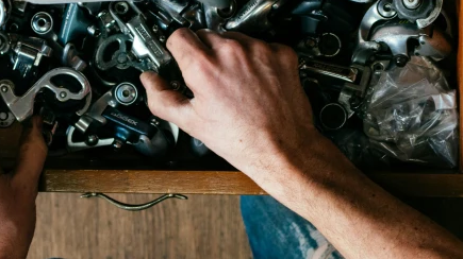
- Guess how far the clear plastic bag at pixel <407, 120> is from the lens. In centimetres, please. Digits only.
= 69.3
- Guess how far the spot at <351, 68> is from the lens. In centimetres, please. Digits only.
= 68.2
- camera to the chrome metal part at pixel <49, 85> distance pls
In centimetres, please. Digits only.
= 68.1
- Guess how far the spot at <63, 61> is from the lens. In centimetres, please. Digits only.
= 69.4
